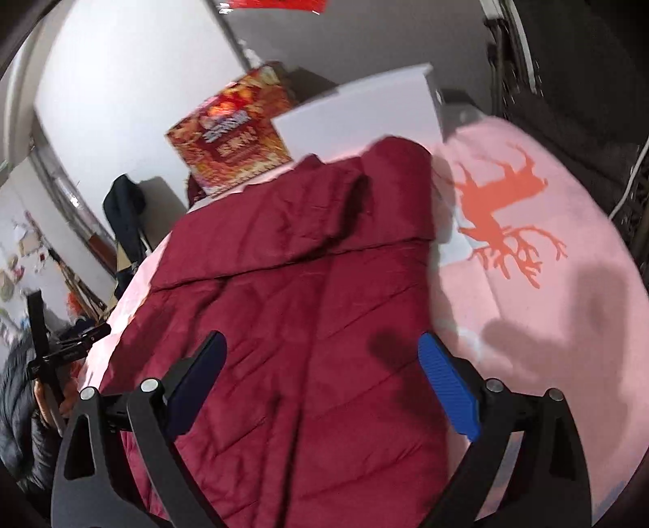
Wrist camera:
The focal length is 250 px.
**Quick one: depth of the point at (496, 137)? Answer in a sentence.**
Seen from the camera, the point at (496, 137) lies at a depth of 30.9cm.

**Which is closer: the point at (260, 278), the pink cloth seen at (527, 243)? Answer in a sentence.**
From the camera's viewpoint, the closer of the point at (260, 278) and the pink cloth seen at (527, 243) is the pink cloth seen at (527, 243).

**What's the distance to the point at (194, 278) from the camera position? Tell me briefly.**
The camera depth at the point at (194, 278) is 31.6cm.

